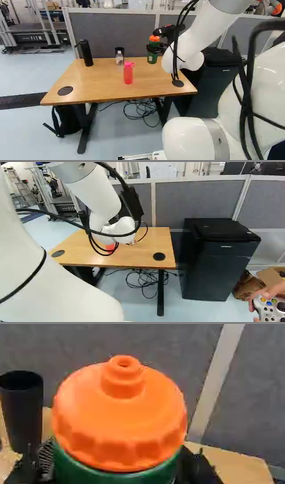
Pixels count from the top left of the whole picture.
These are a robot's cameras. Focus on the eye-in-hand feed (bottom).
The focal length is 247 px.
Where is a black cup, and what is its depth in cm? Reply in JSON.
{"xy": [21, 410], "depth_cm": 47.8}
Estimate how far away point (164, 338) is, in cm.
56.6
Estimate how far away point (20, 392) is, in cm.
45.7
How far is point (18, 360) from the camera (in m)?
0.686
